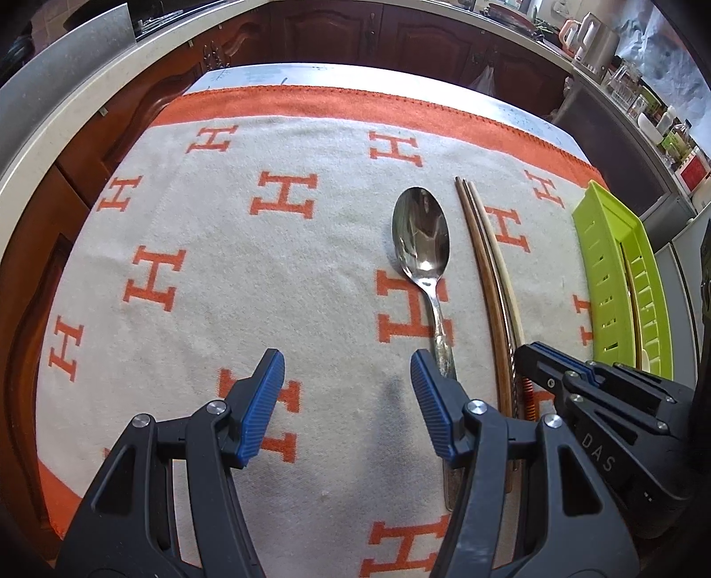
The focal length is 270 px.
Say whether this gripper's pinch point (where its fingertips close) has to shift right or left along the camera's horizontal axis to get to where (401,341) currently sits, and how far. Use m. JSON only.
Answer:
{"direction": "right", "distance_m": 0.031}

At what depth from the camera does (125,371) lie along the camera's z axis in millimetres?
124

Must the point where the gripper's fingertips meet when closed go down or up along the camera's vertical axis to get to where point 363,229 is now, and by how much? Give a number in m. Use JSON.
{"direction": "up", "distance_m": 0.068}

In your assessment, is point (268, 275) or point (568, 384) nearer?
point (568, 384)

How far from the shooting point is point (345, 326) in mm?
152

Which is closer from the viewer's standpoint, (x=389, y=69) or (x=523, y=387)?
(x=523, y=387)

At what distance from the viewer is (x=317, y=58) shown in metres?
0.693

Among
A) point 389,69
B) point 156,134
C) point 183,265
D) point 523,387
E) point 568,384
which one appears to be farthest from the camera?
point 389,69

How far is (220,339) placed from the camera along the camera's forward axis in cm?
14.2

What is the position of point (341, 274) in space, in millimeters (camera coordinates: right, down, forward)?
(-4, -3, 165)

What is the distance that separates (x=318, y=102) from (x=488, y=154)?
190 mm

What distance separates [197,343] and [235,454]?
0.314 ft

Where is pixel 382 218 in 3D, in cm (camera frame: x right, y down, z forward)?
(2.4, -4.2, 18.6)

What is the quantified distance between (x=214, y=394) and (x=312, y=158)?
18.6 cm

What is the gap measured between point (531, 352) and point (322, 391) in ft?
0.401

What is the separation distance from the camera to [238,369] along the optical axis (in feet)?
0.445

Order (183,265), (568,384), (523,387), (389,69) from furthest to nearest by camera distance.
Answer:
(389,69), (183,265), (523,387), (568,384)

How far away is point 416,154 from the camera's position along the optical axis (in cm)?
22.2

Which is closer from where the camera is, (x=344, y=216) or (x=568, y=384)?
(x=568, y=384)

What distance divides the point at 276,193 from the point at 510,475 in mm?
248

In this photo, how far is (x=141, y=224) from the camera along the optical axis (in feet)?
0.556

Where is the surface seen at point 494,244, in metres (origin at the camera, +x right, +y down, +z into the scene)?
(0.109, -0.026, 0.181)

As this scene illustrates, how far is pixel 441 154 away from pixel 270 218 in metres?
0.165

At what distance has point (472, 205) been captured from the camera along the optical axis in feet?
0.652

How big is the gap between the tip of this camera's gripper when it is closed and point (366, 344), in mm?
21

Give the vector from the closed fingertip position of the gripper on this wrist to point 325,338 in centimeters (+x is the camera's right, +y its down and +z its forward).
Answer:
(-1.2, -0.2, 1.7)

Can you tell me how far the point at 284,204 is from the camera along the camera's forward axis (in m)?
0.185
